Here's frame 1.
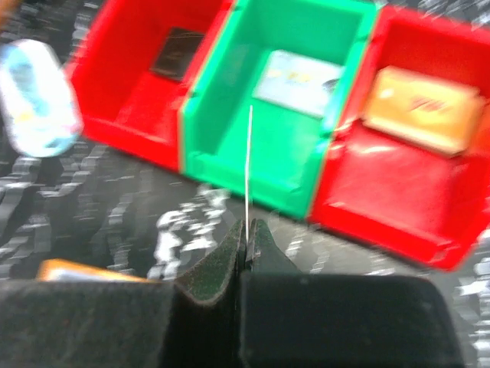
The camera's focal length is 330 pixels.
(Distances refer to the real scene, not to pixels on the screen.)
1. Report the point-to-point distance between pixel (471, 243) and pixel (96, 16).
46.9 centimetres
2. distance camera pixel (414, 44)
27.0 centimetres
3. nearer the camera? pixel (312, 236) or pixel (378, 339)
pixel (378, 339)
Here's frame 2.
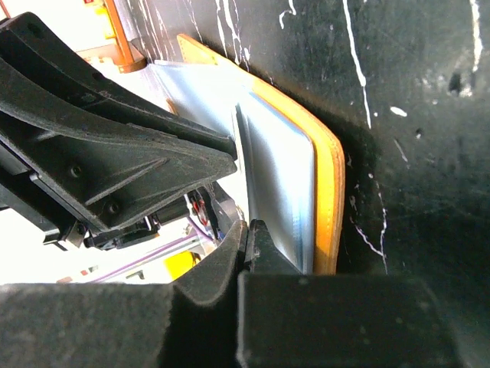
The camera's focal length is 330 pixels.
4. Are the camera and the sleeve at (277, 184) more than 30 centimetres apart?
no
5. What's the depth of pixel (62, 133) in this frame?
14.8 centimetres
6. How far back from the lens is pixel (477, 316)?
6.7 centimetres
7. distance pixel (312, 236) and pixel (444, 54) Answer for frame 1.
19.2 centimetres
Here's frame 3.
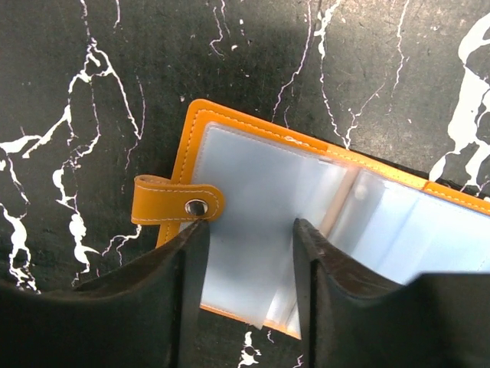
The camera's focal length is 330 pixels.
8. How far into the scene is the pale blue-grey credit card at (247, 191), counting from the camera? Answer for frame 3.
14.6 centimetres
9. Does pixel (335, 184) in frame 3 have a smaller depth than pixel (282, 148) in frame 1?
yes
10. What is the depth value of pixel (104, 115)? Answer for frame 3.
14.5 centimetres
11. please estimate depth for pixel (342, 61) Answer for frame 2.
7.9 centimetres
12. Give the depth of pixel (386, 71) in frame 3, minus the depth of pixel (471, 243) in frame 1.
-10.1 centimetres
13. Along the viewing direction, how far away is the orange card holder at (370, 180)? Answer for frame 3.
13.6 centimetres
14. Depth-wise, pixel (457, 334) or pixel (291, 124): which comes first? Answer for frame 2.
pixel (457, 334)
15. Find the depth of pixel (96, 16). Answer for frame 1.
42.1 centimetres
